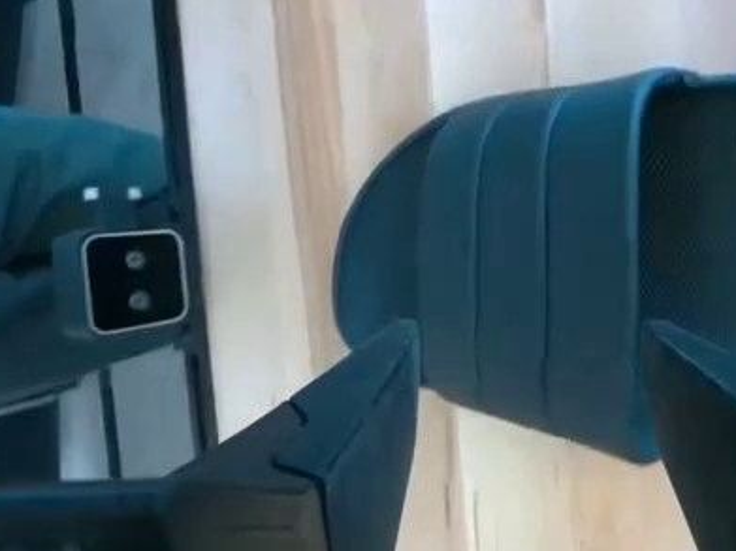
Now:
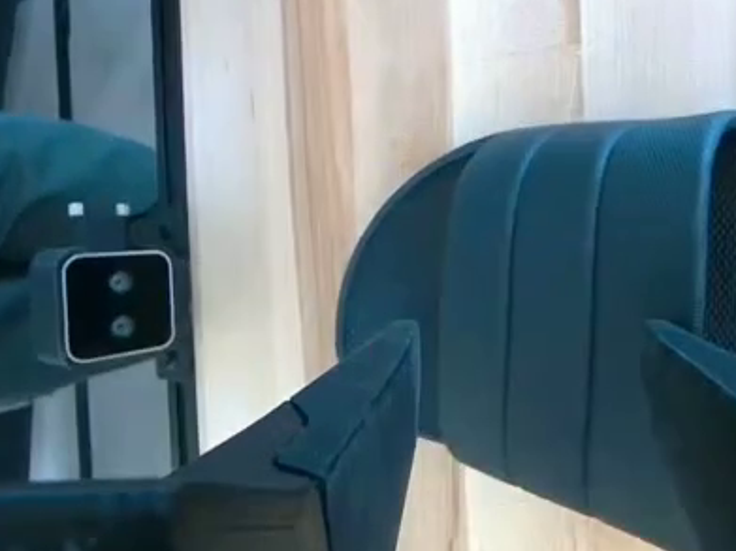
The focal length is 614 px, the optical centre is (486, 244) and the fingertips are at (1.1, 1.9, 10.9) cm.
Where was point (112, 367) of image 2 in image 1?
[131, 354]
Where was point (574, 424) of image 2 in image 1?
[535, 361]
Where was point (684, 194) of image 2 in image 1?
[618, 150]
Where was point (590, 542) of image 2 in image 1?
[569, 469]
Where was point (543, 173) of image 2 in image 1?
[500, 141]
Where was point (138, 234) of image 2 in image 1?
[149, 214]
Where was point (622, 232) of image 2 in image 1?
[567, 188]
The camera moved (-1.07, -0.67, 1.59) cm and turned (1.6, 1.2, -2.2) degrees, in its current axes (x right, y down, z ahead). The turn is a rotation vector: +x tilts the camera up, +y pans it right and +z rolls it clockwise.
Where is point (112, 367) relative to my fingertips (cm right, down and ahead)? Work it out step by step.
In image 1: (131, 354)
Lens distortion: small
Corrected for the turn = (131, 354) rotated by (-1.6, -1.2, 2.2) degrees = (107, 359)
Shift in y = 359 - 367 = -8 px, too small to triangulate
Depth: about 24.5 cm
Right of the camera: about -15.1 cm
Down from the camera: about 5.0 cm
From the fingertips = (right, down, depth) - fingertips = (-15.1, 5.0, 24.5) - (1.1, 1.9, 10.9) = (-16.2, 3.1, 13.6) cm
Would closing now pinch that exact spot? no
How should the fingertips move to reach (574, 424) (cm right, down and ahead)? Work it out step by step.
In image 1: (535, 361)
Lens distortion: small
Corrected for the turn = (535, 361) rotated by (-1.6, -1.2, 2.2) degrees = (517, 380)
Shift in x = 517 - 574 = -57 px
Pixels from centre = 517 - 486 = 31 px
Depth = (focal length * move right - pixels from centre * move ahead) / shift = (614 * (-1.07) - 31 * 1.59) / (-57) = (-656.98 - 49.29) / (-57) = -706.27 / (-57) = 12.4 cm
Right of the camera = (x - centre x) * depth / focal length = (574 - 486) * 12.4 / 614 = 1.8 cm
Down from the camera = (y - centre y) * depth / focal length = (424 - 244) * 12.4 / 614 = 3.6 cm
From the fingertips = (right, down, depth) - fingertips = (1.8, 3.6, 12.4) - (1.1, 1.9, 10.9) = (0.7, 1.7, 1.5) cm
Would closing now pinch that exact spot? no
